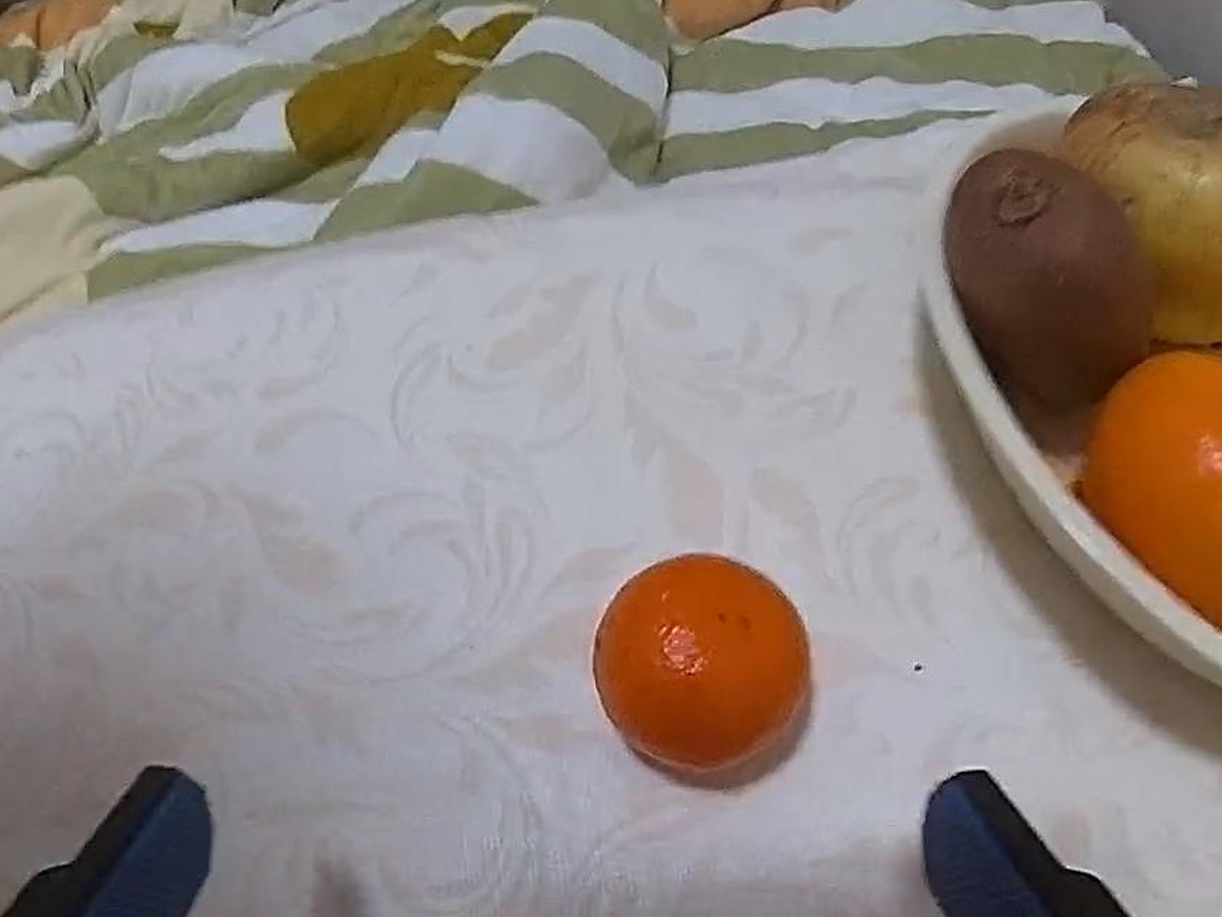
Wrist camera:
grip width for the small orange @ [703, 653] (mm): 36
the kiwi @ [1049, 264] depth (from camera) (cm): 14.0
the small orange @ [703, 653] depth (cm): 13.6
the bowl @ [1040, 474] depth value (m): 0.139
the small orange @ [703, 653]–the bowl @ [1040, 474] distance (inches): 2.8
